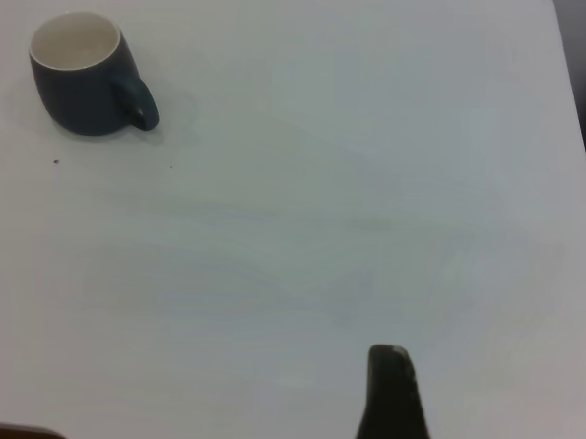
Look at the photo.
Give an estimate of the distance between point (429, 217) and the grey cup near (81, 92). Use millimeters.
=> ~337 millimetres
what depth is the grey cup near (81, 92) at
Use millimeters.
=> ~539 millimetres
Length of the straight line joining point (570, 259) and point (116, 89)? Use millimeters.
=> ~438 millimetres
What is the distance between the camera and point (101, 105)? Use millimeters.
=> ~559 millimetres
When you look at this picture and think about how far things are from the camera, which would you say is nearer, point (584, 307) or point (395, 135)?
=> point (584, 307)
